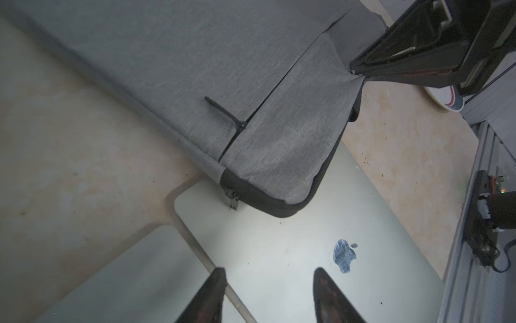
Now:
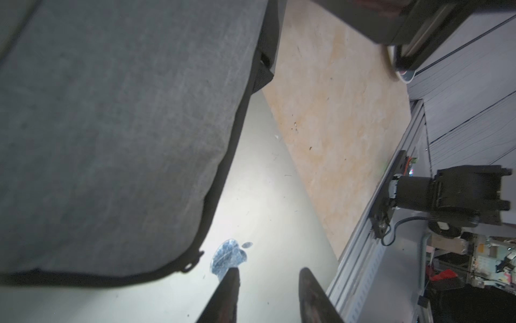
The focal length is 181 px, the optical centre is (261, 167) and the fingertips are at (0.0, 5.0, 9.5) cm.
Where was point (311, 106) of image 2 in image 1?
[375, 145]
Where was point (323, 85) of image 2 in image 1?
[380, 129]
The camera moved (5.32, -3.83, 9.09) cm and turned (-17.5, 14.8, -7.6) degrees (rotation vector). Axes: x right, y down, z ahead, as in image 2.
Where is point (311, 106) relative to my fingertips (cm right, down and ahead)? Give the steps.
Match in image 1: (375, 145)
Lens distortion: small
With the camera's turn undone = (375, 145) rotated by (17.5, -14.8, 7.6) degrees = (328, 103)
Parallax in x = 328 - 311 = 17 px
Pixels from centre = 328 - 261 = 67 px
Depth = (focal length · move right - pixels from centre · move ahead) / parallax = (181 · 5.32 - 67 · 9.09) / 17 = (962.92 - 609.03) / 17 = 353.89 / 17 = 20.8 cm
Right of the camera ≈ 5.8 cm
Down from the camera ≈ -6.5 cm
Offset = (right, down, depth) - fingertips = (5.8, -6.5, 20.8) - (0.0, 5.0, 9.5) = (5.8, -11.5, 11.3) cm
Would the fingertips close on that exact spot? no
